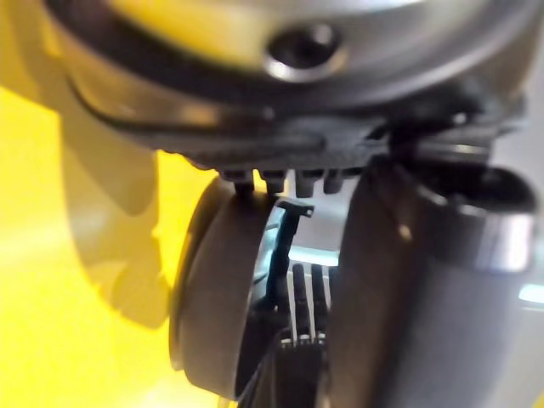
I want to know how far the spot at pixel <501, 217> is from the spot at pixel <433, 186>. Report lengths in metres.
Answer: 0.011 m
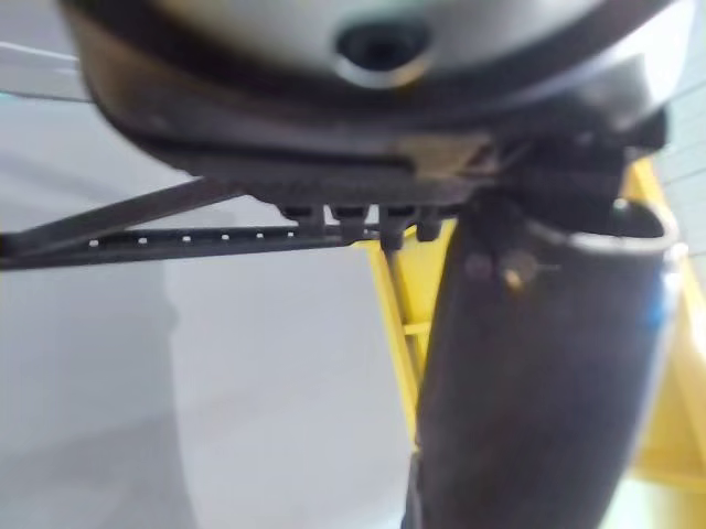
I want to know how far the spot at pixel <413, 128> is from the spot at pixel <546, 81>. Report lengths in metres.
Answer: 0.019 m
